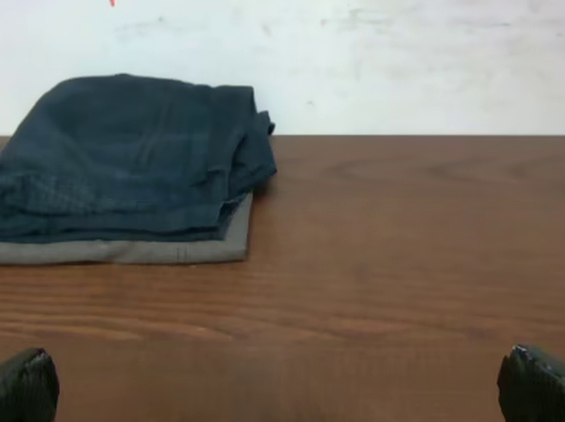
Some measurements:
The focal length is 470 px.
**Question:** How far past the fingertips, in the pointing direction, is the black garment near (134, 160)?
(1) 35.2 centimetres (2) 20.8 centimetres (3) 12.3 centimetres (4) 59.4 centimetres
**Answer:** 1

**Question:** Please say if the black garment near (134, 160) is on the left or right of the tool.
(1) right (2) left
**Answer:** 2

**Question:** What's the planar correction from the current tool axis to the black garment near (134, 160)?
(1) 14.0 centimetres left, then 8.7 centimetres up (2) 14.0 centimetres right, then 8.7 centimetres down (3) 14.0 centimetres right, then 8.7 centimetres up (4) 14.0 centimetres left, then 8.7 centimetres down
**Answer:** 4

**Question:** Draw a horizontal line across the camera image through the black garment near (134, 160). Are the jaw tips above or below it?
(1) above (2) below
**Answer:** 2

